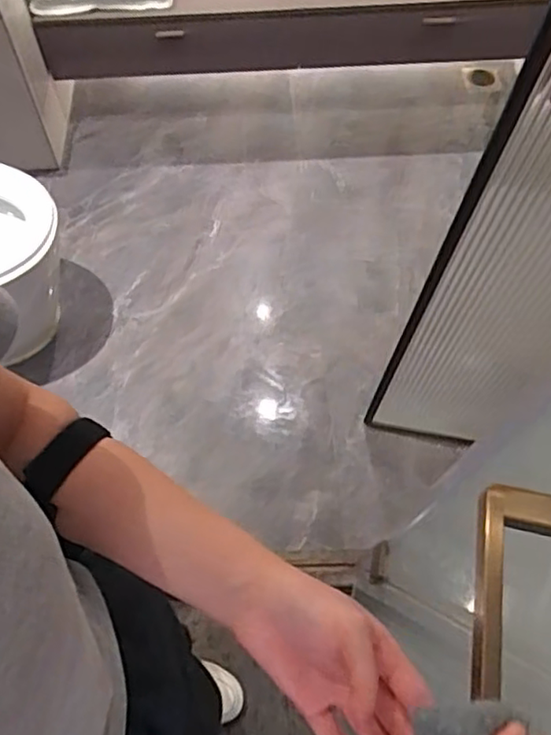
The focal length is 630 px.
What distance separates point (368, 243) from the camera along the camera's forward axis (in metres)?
1.775

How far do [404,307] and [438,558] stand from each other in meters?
0.643

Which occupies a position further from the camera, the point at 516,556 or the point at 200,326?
the point at 200,326

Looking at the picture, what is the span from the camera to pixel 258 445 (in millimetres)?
1539

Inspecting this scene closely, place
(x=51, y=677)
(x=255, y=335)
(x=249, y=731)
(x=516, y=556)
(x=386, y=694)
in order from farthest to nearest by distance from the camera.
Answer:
1. (x=255, y=335)
2. (x=516, y=556)
3. (x=249, y=731)
4. (x=386, y=694)
5. (x=51, y=677)

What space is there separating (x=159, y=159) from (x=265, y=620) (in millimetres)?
1820

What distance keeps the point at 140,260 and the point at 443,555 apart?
1.087 metres

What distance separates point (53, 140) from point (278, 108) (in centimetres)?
73.8

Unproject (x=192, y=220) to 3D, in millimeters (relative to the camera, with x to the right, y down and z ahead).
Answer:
(-248, -439, 1822)

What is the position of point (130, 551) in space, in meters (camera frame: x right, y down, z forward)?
(-0.092, 0.114, 0.403)

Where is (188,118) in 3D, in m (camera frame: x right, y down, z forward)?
(-0.290, -0.834, 2.006)

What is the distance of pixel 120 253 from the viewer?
180.9 centimetres

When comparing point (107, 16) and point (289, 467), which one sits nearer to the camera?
point (289, 467)

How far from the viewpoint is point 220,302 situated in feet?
5.495

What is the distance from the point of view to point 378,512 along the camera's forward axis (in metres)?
1.459

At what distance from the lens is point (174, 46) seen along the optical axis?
67.57 inches

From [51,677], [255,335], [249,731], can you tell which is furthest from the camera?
[255,335]

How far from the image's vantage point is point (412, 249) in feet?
5.799

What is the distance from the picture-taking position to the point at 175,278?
1761mm

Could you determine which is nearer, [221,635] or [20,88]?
[221,635]

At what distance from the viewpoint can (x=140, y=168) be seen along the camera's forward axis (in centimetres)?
193.9

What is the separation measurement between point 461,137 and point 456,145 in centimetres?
4.1

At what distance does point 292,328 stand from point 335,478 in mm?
446
